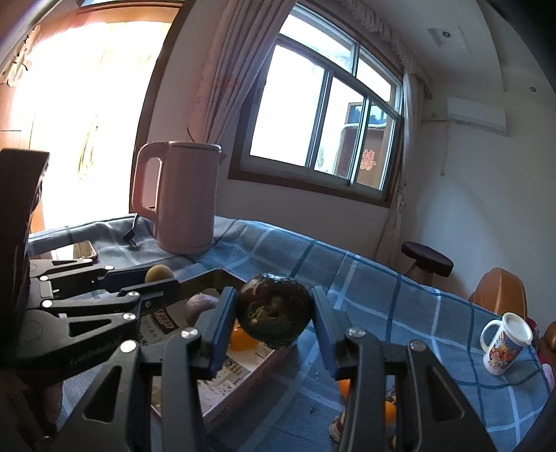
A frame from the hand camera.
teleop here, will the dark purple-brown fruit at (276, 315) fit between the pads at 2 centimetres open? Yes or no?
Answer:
No.
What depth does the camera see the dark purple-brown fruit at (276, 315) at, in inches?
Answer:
About 3.9 inches.
